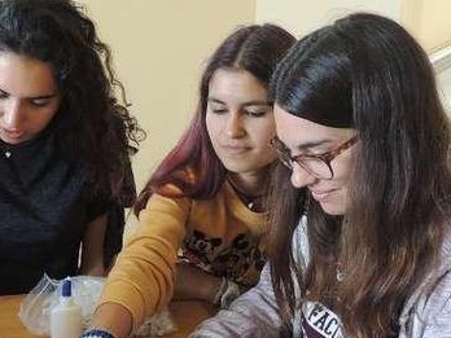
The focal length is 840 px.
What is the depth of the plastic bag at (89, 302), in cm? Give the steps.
Edges: (18, 311), (170, 312)
True size ≈ 26.8 cm
Size in the image = √((170 − 18)² + (312 − 311)²) = 152 px
Distance from the camera = focal length × true size ÷ size in the image = 840 × 26.8 ÷ 152 = 148.1 cm
